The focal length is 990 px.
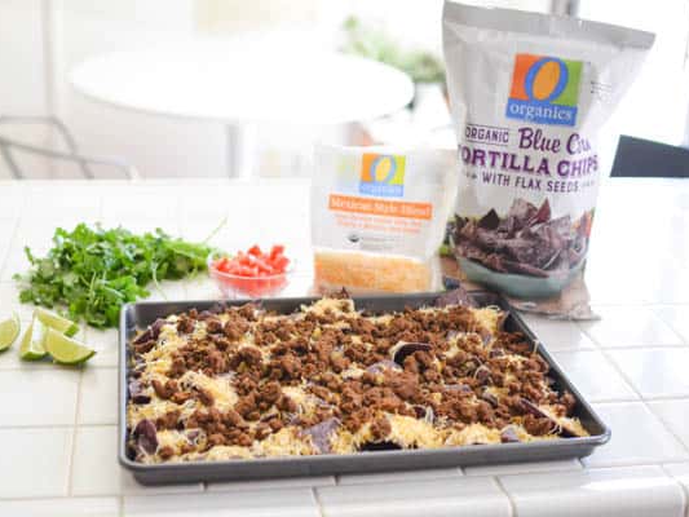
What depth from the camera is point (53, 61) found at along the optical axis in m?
4.40

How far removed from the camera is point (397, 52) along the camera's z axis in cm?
454

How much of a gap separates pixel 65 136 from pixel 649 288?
3.19m

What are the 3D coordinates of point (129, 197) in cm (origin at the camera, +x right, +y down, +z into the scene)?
(-41, -12, 188)

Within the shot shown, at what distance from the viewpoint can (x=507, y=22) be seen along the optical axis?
1.36m

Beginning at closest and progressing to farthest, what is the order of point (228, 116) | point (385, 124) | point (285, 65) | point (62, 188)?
point (62, 188) < point (228, 116) < point (285, 65) < point (385, 124)

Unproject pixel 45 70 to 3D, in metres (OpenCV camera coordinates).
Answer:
(-1.34, -0.85, 4.44)

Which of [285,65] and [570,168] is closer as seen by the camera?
[570,168]

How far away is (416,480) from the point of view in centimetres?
103

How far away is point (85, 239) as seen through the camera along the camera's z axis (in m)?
1.51

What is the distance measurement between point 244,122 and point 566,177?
1619 millimetres

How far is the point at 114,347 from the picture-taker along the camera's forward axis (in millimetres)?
1312

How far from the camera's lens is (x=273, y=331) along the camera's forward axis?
1269mm

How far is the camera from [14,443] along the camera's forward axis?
107 cm

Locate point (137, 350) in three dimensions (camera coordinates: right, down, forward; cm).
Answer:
(-26, 11, 122)

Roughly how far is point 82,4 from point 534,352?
11.9 feet

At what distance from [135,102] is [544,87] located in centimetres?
176

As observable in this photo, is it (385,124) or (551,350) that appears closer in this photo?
(551,350)

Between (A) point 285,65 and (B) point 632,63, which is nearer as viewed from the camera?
(B) point 632,63

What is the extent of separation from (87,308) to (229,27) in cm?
337

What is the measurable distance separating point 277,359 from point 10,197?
2.94 feet

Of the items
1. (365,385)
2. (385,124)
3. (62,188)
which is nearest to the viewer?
(365,385)

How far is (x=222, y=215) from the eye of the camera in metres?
1.80
